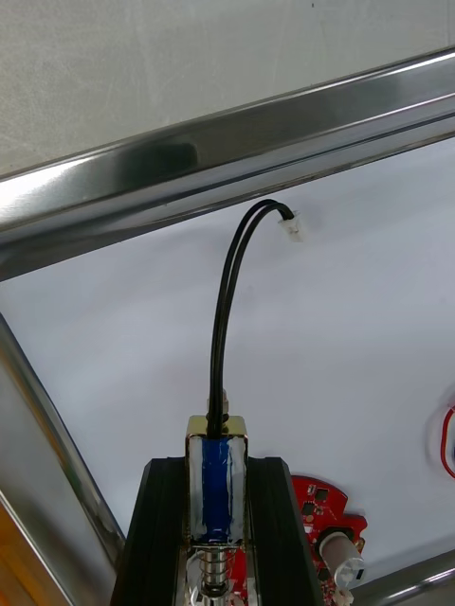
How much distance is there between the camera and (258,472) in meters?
0.095

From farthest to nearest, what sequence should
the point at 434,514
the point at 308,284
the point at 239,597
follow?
the point at 434,514, the point at 239,597, the point at 308,284

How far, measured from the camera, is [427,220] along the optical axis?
13.8cm

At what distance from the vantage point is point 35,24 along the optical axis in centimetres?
10.2

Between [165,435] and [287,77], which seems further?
[165,435]

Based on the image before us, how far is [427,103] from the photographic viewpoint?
9.6 centimetres

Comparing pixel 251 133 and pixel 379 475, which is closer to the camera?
pixel 251 133

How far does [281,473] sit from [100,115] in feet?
0.372

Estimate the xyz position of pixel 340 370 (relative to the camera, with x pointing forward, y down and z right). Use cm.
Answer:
(15.2, 3.1, 5.0)

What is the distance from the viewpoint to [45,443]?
0.131 meters

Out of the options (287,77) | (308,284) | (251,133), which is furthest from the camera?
(308,284)

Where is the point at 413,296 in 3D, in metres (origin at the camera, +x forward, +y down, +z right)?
(0.147, 0.001, 0.077)

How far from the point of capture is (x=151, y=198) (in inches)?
3.94

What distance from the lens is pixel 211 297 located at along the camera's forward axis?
0.133 metres

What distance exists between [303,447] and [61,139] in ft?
0.491

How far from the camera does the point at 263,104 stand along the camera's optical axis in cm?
8.9

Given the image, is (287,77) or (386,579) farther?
(386,579)

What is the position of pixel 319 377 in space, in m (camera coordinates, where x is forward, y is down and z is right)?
(0.151, 0.034, 0.041)

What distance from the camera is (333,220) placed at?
13.2 centimetres

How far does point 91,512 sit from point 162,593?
100mm

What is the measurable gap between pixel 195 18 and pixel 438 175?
0.320 ft

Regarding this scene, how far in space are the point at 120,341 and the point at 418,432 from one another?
140 mm

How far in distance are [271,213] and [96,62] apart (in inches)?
2.75
